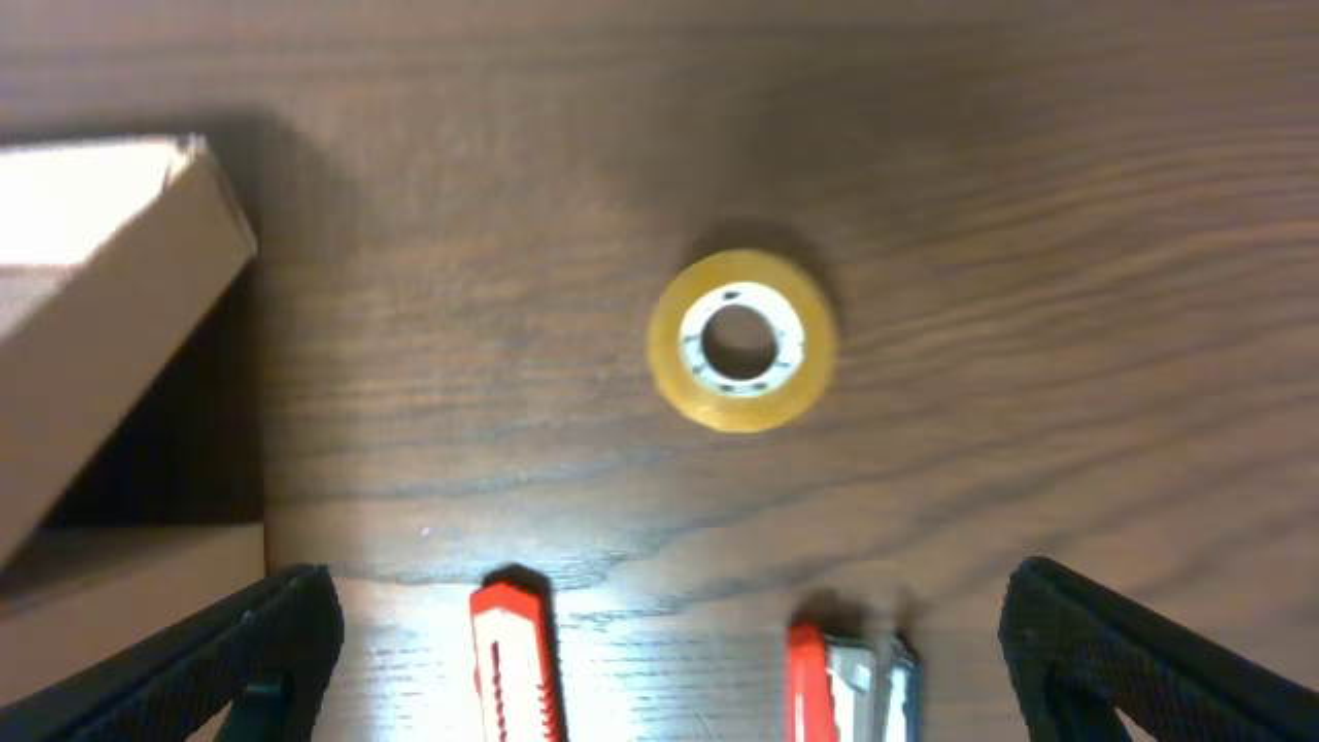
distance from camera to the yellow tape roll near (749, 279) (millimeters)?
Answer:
Depth: 201 millimeters.
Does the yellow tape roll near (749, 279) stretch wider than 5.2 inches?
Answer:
No.
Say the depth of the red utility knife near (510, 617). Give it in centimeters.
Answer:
Maybe 22.0 centimeters.
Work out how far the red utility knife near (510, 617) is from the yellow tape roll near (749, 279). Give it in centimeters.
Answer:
That's roughly 13.4 centimeters.
